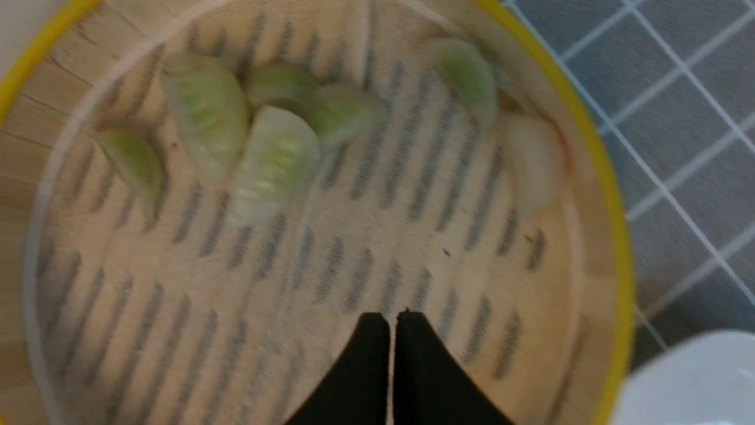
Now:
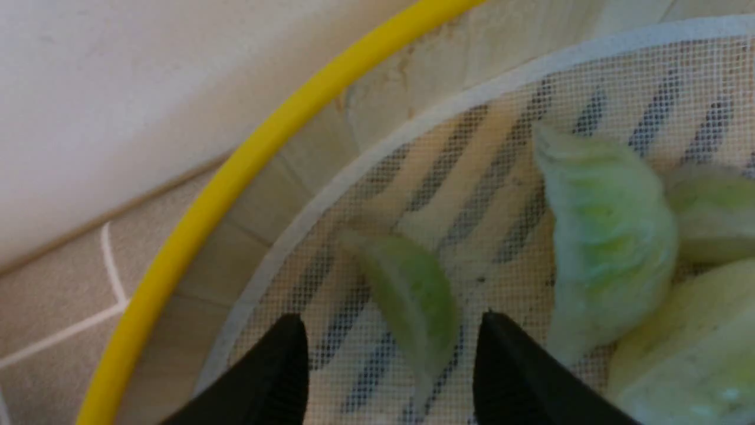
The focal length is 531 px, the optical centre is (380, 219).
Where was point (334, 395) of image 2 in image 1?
[107, 220]
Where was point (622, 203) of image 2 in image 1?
[203, 92]
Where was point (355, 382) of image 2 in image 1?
[116, 211]
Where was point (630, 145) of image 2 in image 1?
[243, 55]
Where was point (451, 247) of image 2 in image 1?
[156, 130]
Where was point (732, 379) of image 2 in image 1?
[265, 165]
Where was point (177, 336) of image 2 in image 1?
[3, 200]
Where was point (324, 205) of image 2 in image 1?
[80, 120]
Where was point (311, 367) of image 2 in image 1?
[94, 210]
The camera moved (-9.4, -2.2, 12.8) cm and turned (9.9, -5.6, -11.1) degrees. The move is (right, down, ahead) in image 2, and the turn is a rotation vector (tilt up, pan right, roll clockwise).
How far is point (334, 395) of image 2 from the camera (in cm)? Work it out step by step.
Match in image 1: (107, 220)
Lens distortion: small
Corrected for the turn = (107, 220) rotated by (-9.9, 5.6, 11.1) degrees = (164, 264)
Disparity in x = 164 − 334 = -170 px
Pixels from centre = 164 − 380 = -216 px
Depth = (focal length × move right − pixels from centre × move ahead) ÷ disparity = (531 × (-9.4) − (-216) × 12.8) ÷ (-170) = (-4991.4 − (-2764.8)) ÷ (-170) = -2226.6 ÷ (-170) = 13.1 cm
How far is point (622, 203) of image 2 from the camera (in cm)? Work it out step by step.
Match in image 1: (203, 92)
Lens distortion: small
Corrected for the turn = (203, 92) rotated by (-9.9, 5.6, 11.1) degrees = (281, 163)
Disparity in x = 281 − 622 = -341 px
Pixels from centre = 281 − 380 = -99 px
Depth = (focal length × move right − pixels from centre × move ahead) ÷ disparity = (531 × (-9.4) − (-99) × 12.8) ÷ (-341) = (-4991.4 − (-1267.2)) ÷ (-341) = -3724.2 ÷ (-341) = 10.9 cm
